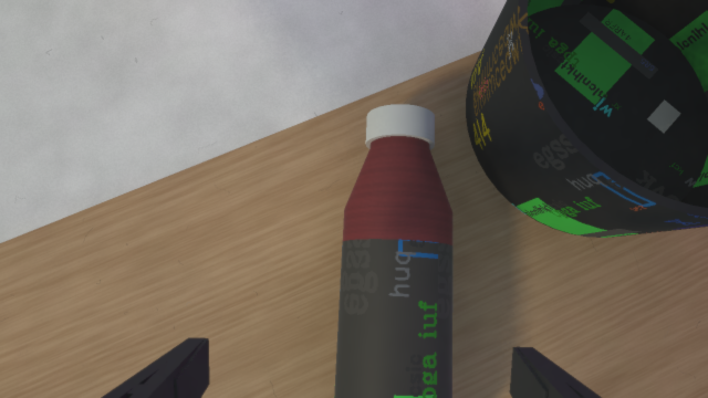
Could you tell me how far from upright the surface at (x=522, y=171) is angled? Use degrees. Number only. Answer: 2
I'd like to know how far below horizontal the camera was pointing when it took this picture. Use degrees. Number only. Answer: 79
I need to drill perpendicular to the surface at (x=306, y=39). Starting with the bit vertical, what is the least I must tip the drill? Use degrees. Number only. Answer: 0
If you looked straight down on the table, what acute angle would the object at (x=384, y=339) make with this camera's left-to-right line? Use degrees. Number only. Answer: 87
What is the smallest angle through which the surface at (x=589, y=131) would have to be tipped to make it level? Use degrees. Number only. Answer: 0
